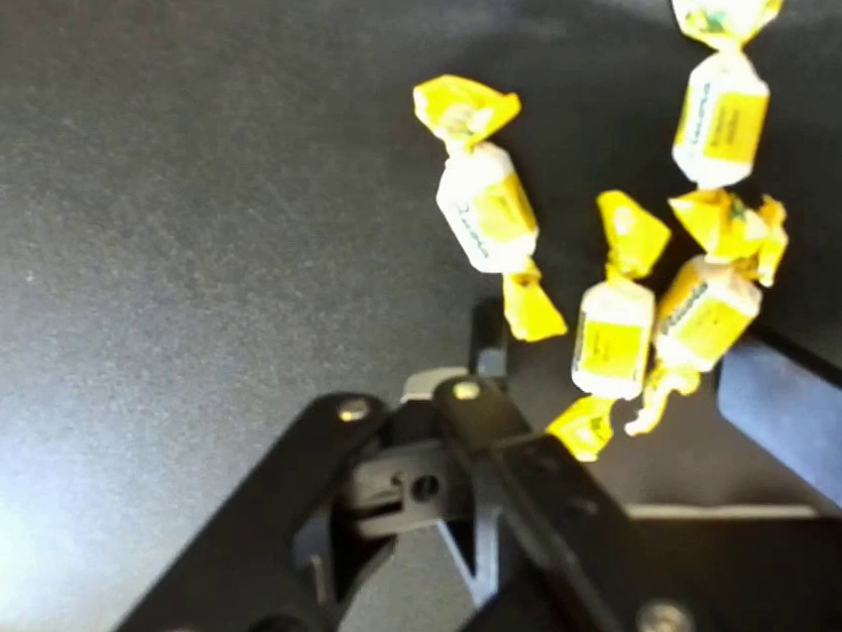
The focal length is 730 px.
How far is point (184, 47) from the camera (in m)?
0.156
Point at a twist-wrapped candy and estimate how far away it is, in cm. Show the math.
Position in the image: (467, 109)
Edge pixels: (461, 78), (521, 340)
Apparent size = √((521 − 461)² + (340 − 78)²) = 269 px
Actual size ≈ 5.5 cm
Depth = focal length × actual size / apparent size = 730 × 5.5 / 269 = 14.9 cm
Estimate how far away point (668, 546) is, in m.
0.088
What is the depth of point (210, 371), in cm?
18.3
